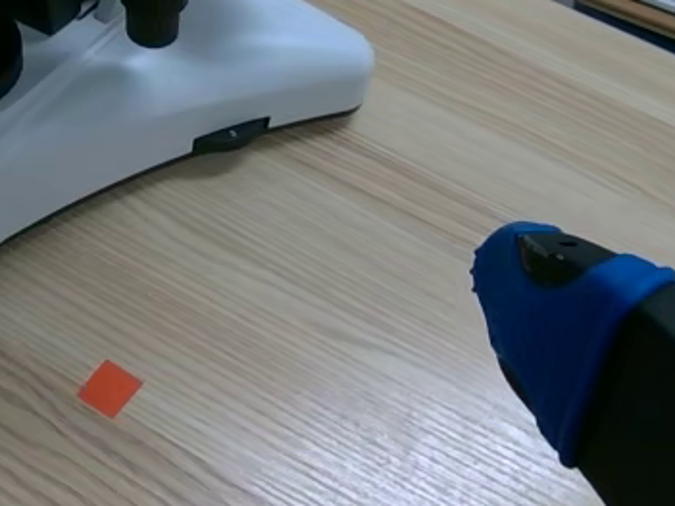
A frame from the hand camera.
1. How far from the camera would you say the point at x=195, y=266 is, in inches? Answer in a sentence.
Relative to the camera, the point at x=195, y=266 sits at a depth of 14 in.
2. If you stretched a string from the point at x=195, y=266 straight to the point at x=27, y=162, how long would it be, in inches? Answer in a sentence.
The real-world distance between the point at x=195, y=266 and the point at x=27, y=162 is approximately 4 in.
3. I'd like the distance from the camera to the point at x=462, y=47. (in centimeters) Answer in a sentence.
Seen from the camera, the point at x=462, y=47 lies at a depth of 48 cm.
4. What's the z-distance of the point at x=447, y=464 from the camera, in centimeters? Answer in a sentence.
From where the picture was taken, the point at x=447, y=464 is about 32 cm away.
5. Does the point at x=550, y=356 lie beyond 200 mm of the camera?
no
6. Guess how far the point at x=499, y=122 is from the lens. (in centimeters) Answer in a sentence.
The point at x=499, y=122 appears at a camera distance of 45 cm.
